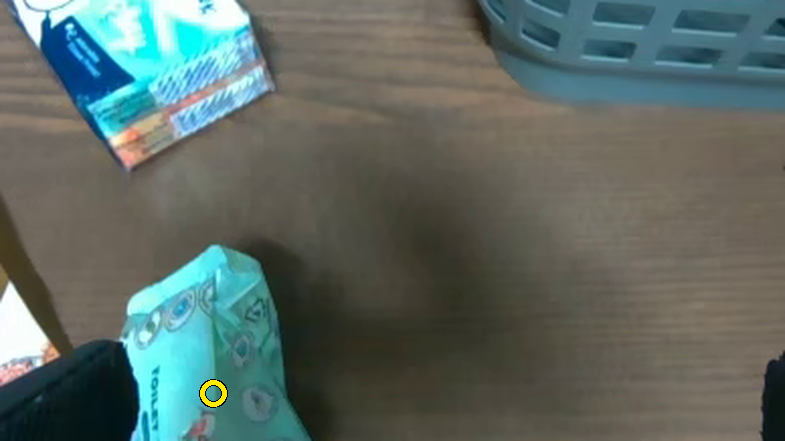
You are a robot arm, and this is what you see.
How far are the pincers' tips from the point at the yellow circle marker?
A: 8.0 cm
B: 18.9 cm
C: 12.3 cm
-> C: 12.3 cm
